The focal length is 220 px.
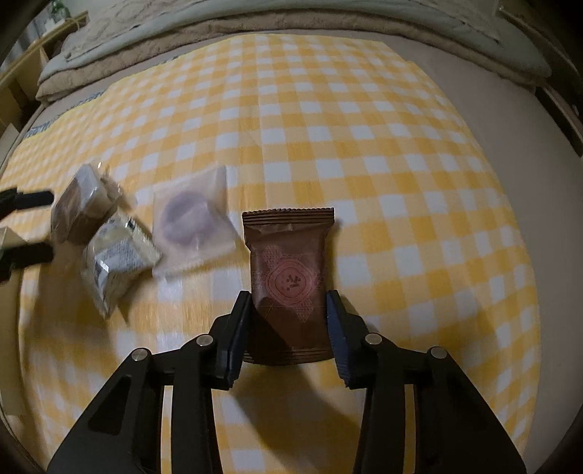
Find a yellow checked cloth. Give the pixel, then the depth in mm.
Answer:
(364, 153), 156 mm

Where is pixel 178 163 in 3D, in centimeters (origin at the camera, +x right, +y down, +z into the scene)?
(-8.9, -6.1, 16.1)

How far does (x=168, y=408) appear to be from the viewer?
0.09 m

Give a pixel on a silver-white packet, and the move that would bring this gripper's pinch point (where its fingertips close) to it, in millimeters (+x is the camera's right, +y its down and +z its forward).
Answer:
[117, 259], offset (-104, -24, -22)

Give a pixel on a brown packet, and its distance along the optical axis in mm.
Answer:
(288, 277), 111 mm

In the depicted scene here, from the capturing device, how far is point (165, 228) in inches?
5.03

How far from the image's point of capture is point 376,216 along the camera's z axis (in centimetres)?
13.6

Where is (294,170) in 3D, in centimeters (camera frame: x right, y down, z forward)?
(0.5, -4.8, 15.2)

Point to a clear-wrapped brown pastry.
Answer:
(80, 208)

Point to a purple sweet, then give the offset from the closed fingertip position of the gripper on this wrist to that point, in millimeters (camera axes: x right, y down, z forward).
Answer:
(190, 222), offset (-61, -46, -1)

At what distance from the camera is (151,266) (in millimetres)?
119

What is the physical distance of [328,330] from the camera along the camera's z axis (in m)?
0.10

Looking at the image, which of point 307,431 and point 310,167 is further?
point 310,167

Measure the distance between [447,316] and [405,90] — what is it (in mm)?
240

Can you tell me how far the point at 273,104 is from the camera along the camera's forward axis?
181mm

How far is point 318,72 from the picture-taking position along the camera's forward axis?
20.3 cm

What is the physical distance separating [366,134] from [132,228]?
0.19 meters

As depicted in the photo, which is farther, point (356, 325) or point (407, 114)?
point (407, 114)

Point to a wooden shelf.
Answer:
(22, 73)

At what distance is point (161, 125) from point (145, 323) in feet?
0.61

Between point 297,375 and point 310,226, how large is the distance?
82 mm

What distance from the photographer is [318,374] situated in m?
0.10

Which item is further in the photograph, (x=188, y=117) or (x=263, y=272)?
(x=188, y=117)
